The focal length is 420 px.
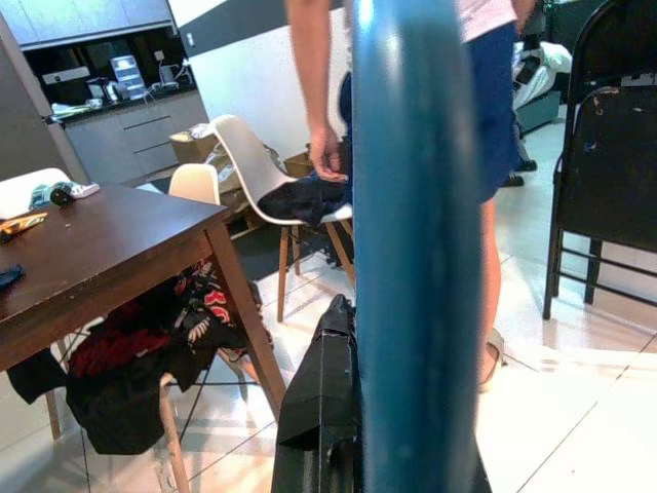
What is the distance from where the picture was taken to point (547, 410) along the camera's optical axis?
993 mm

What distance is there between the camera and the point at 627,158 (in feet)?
3.059

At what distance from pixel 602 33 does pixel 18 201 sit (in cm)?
159.6

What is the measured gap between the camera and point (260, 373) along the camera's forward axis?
0.940 metres

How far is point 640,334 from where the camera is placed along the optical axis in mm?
1126

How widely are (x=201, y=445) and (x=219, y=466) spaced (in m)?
0.097

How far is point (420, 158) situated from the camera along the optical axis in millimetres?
66

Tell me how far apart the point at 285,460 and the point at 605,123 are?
1.130 metres

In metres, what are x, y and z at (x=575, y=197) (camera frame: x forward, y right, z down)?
(1.045, 0.611, -0.120)

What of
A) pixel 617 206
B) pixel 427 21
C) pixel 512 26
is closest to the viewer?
pixel 427 21

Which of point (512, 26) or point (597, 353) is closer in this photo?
point (512, 26)

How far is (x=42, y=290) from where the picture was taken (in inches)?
24.92

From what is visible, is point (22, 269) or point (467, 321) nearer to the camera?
point (467, 321)

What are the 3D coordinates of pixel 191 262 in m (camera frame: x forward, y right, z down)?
(0.769, -0.258, 0.031)

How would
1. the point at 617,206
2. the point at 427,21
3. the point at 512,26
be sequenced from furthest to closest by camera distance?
the point at 617,206 > the point at 512,26 > the point at 427,21

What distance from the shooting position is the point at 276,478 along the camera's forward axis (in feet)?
0.235

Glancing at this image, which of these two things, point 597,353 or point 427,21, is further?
point 597,353

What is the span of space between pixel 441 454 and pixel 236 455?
1.159m

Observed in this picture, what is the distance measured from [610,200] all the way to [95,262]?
3.588ft

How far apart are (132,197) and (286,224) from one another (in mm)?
459

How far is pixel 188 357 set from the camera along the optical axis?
0.824m

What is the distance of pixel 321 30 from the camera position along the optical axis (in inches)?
30.55

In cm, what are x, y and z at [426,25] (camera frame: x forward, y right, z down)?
(6.6, 1.5, -3.5)
